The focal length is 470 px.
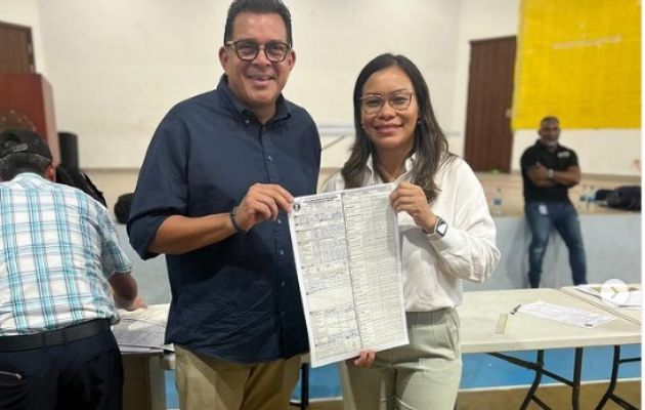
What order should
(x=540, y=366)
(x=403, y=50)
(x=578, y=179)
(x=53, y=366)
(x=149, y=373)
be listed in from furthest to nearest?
(x=403, y=50)
(x=578, y=179)
(x=540, y=366)
(x=149, y=373)
(x=53, y=366)

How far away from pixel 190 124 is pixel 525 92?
4.16 metres

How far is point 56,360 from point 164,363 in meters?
0.34

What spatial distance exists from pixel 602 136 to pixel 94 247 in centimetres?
793

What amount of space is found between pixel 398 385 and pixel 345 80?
7.25 meters

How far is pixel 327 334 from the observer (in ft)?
4.04

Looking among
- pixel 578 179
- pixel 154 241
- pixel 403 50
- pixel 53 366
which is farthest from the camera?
pixel 403 50

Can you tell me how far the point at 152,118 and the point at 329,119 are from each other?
3058 mm

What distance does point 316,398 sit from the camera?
288cm

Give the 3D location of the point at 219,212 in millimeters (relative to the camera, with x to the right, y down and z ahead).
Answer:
(-265, 20, 1202)

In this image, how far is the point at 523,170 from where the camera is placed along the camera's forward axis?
186 inches

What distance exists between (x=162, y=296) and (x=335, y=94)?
16.6ft

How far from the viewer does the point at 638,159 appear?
21.7ft

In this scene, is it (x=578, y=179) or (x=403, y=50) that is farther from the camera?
(x=403, y=50)

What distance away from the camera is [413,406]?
1312mm

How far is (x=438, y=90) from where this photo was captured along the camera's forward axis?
27.5 feet

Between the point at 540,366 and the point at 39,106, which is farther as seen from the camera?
the point at 39,106

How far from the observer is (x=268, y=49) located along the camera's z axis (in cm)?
119

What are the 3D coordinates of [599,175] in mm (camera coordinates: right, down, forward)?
(4427, -466, 7453)

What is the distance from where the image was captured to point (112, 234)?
1634 mm

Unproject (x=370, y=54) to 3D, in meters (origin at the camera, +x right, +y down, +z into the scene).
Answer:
(0.79, -2.49, 7.73)

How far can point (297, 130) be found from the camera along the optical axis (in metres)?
1.38
